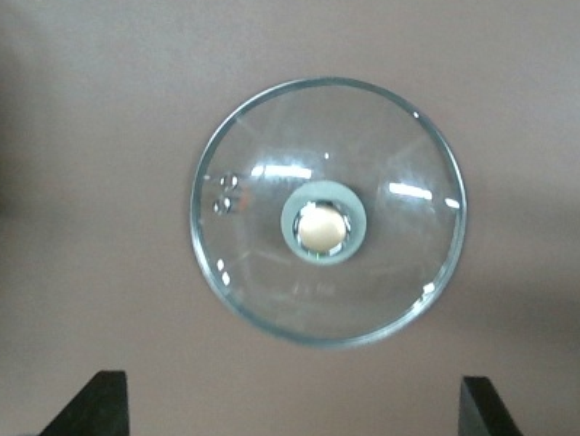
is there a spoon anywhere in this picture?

no, there's no spoon in view.

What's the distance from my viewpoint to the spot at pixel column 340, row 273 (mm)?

505

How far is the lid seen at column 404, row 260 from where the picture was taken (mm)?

498

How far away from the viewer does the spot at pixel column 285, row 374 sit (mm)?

527

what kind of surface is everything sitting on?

it's a plain, smooth brownish-grey surface.

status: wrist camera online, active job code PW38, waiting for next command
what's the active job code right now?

PW38

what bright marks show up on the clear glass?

shiny white light reflections

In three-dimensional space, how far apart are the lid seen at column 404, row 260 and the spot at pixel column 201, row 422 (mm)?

244

